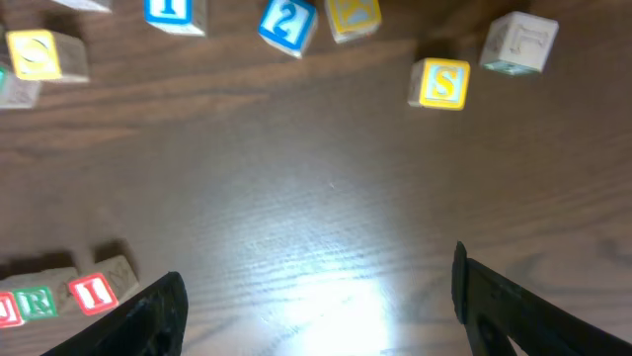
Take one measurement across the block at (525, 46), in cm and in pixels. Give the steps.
Actual span ≈ 4.0 cm
Endpoints: (487, 36), (548, 52)
Apparent span = √((548 − 487)² + (52 − 36)²) = 63 px
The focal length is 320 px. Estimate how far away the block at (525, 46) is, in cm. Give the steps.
Distance = focal length × actual span ÷ apparent span = 320 × 4.0 ÷ 63 = 20.3 cm
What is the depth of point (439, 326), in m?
0.285
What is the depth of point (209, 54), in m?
0.239
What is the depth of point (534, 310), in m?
0.066
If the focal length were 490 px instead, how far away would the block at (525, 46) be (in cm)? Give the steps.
Distance = focal length × actual span ÷ apparent span = 490 × 4.0 ÷ 63 = 31.1 cm
